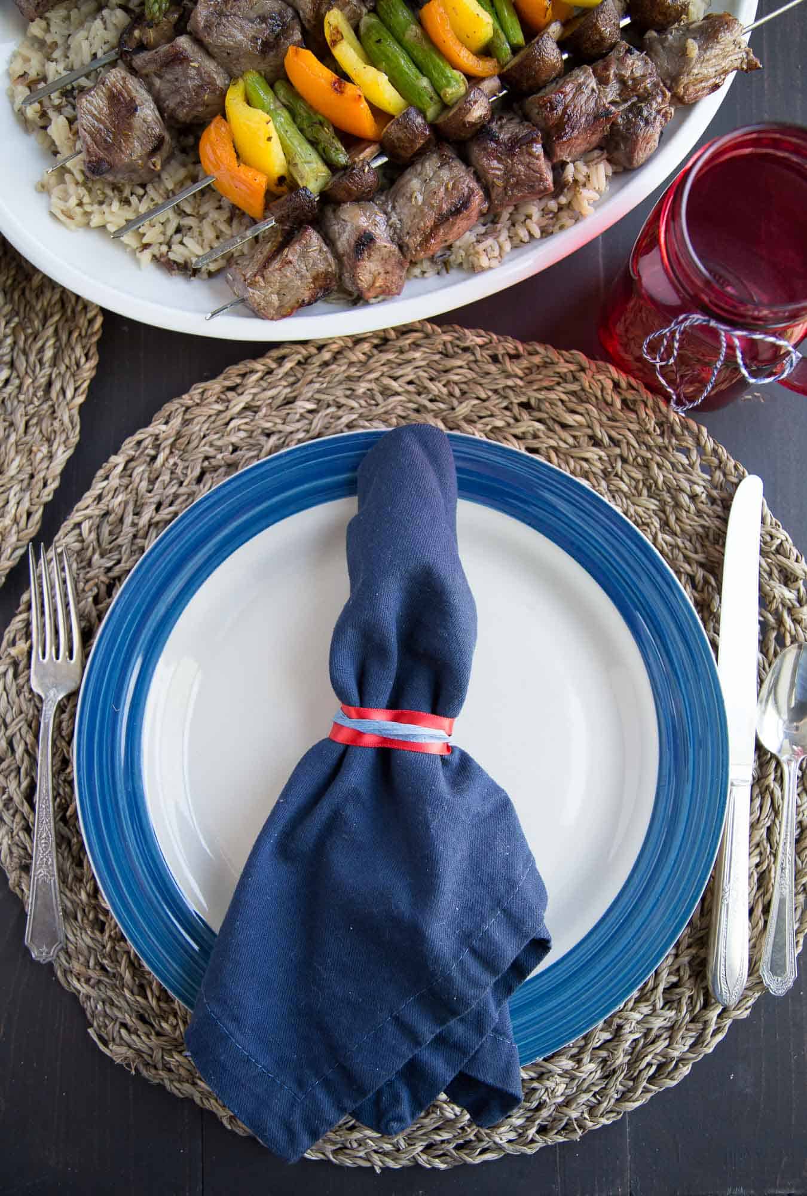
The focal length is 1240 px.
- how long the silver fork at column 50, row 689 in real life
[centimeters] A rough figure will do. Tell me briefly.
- 18 cm or so.
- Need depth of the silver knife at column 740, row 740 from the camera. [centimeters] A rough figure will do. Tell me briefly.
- I'd say 53 cm.
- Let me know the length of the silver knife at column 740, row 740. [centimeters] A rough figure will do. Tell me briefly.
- Roughly 23 cm.
